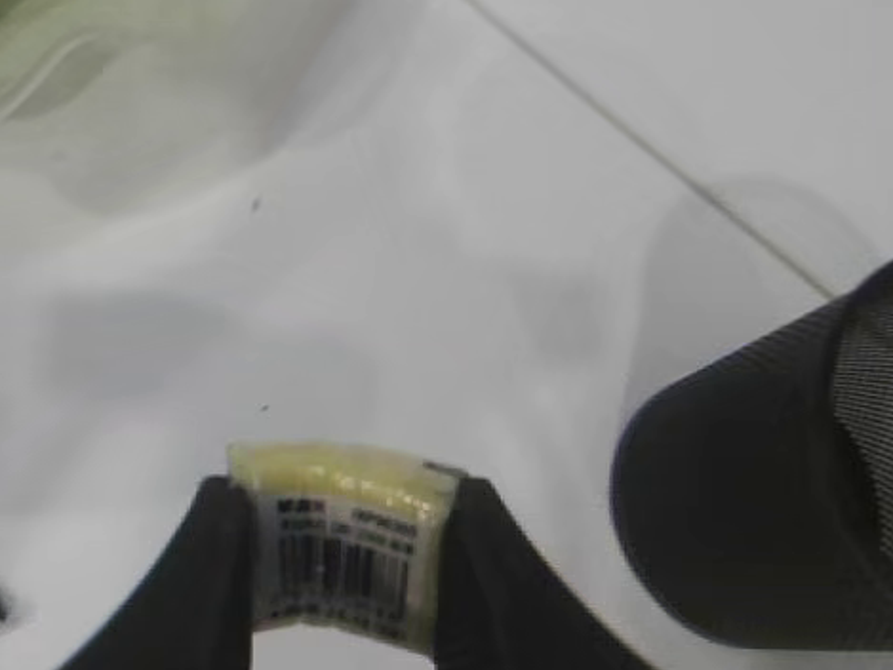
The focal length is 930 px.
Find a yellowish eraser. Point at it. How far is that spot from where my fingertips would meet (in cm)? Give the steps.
Where the fingertips would meet: at (340, 502), depth ≈ 12.1 cm
Yellowish eraser: at (343, 543), depth ≈ 11.1 cm
Forward = object depth - fingertip depth = 11.1 - 12.1 = -1.0 cm
Right of the fingertips ≈ 0.0 cm
Down from the fingertips ≈ 0.3 cm
Straight-line distance = √(forward² + right² + down²) = √((-1.0)² + 0.0² + 0.3²) = 1.0 cm
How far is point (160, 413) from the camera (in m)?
0.26
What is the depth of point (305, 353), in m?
0.27
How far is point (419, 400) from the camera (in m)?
0.27
